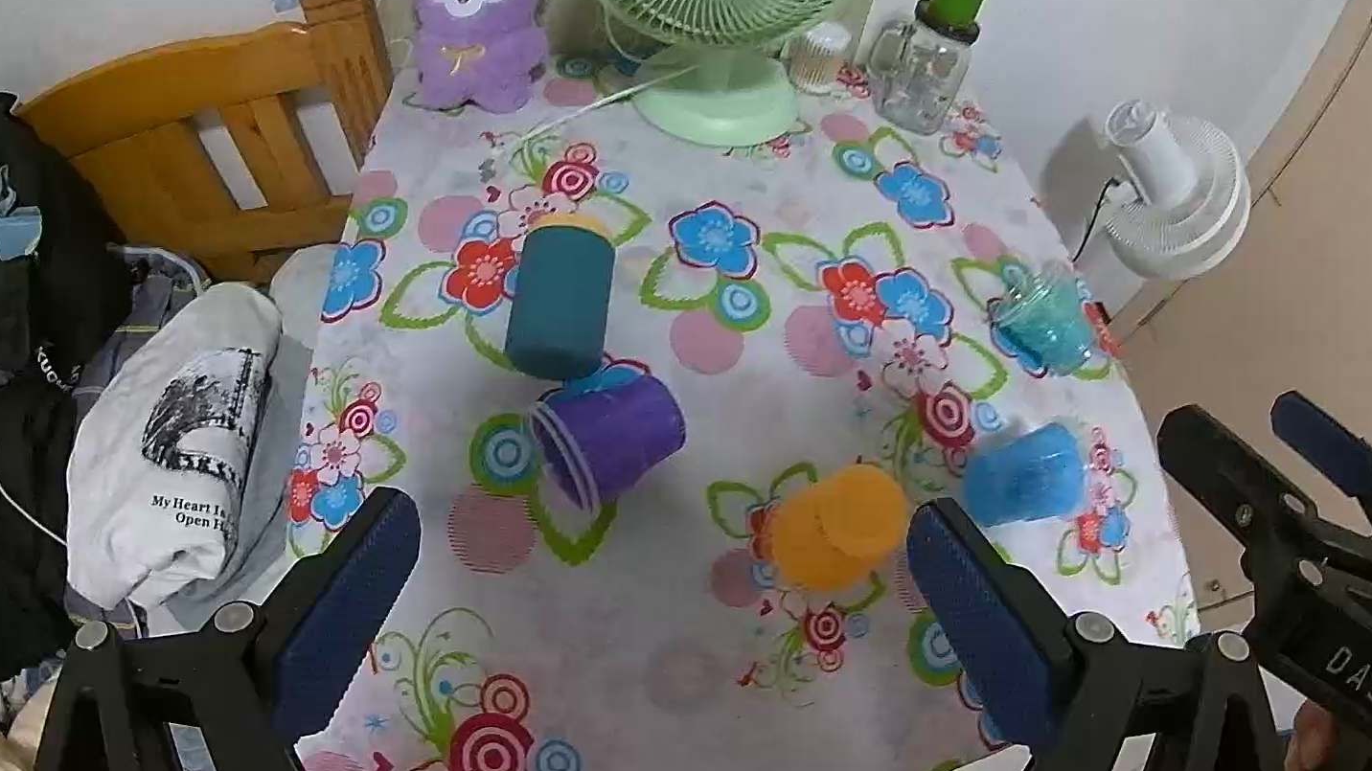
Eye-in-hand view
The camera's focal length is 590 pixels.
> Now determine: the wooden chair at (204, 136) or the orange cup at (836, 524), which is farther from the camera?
wooden chair
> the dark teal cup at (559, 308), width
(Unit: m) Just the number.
0.064
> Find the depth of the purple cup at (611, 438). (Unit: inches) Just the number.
12.6
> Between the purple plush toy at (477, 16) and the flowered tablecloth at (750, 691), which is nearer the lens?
flowered tablecloth
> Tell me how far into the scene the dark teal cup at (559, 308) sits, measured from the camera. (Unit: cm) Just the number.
37.8
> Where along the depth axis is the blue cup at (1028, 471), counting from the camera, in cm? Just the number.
32.6
